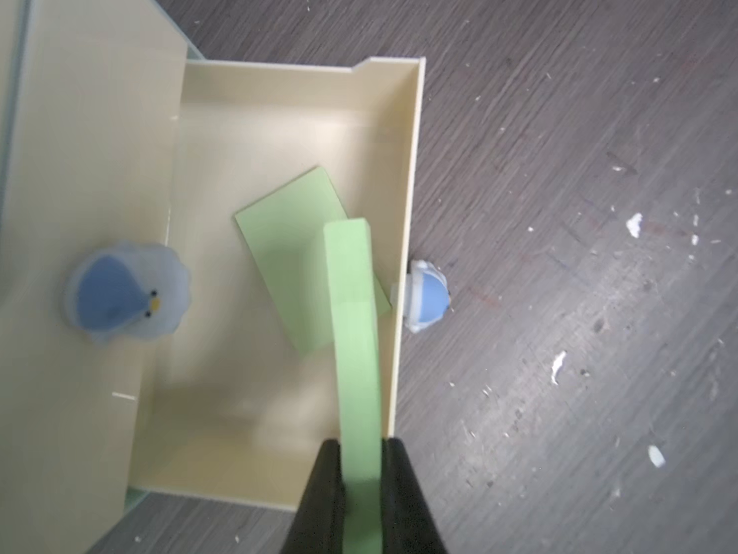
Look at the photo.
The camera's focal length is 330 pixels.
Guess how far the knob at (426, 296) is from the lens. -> Roughly 141 mm.
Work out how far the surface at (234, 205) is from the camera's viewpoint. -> It's roughly 177 mm from the lens.
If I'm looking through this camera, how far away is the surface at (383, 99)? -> It's 153 mm away.
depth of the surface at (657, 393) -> Around 170 mm.
